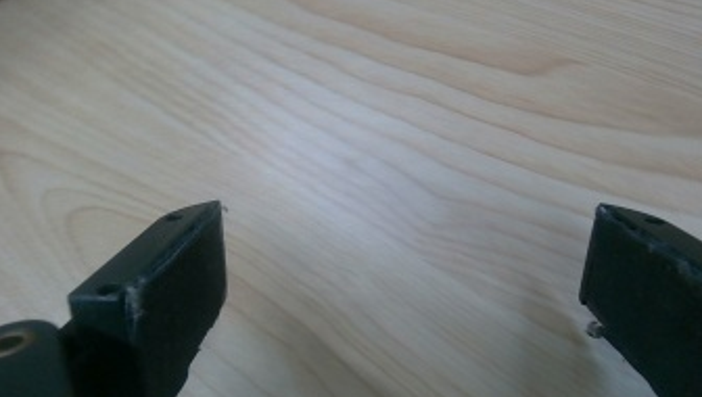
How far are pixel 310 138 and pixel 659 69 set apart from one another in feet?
0.37

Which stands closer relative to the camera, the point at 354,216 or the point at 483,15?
the point at 354,216

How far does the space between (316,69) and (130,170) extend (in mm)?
73

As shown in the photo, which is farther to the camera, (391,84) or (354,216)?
(391,84)

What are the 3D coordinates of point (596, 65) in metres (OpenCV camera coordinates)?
(0.079, -0.042, 0.144)

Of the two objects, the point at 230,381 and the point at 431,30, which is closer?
the point at 230,381

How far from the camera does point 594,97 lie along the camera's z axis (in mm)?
138

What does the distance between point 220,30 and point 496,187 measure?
0.13 m

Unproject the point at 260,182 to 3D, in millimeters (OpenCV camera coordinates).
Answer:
(-29, -5, 144)

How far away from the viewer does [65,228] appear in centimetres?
14.8

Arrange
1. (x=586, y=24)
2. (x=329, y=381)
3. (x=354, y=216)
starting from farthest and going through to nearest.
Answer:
(x=586, y=24) > (x=354, y=216) > (x=329, y=381)

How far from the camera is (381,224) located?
0.13 metres

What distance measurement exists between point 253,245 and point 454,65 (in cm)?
8.9

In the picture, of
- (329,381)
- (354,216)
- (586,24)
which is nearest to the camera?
(329,381)

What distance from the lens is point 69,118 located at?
0.570 feet

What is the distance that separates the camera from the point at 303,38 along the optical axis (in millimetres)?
174

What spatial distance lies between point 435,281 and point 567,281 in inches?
1.30

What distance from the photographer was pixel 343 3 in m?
0.18

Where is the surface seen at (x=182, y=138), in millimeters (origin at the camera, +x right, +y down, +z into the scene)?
(-59, -21, 159)

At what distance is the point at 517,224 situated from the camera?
0.400 ft

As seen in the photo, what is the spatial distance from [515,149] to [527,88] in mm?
24

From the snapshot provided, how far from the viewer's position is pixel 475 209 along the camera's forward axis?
4.97 inches

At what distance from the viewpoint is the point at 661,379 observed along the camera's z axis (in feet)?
0.24
